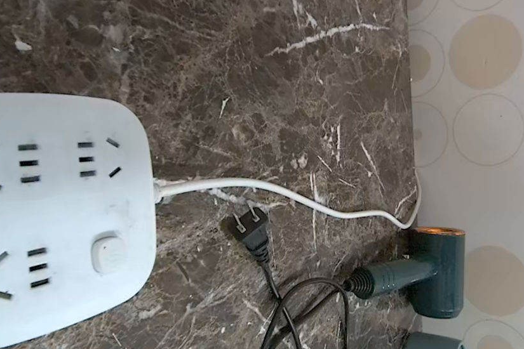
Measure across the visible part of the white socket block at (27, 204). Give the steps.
True span ≈ 9.6 cm
Edges: (18, 93), (38, 335)
Apparent span = √((38 - 18)² + (335 - 93)²) = 243 px
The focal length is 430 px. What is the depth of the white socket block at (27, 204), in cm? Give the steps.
Distance from the camera = focal length · true span / apparent span = 430 · 9.6 / 243 = 17.0 cm
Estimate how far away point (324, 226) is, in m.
0.434
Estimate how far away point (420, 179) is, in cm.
72.2
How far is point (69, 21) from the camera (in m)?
0.225
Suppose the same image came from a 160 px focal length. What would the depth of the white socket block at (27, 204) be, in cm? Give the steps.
Distance from the camera = focal length · true span / apparent span = 160 · 9.6 / 243 = 6.3 cm
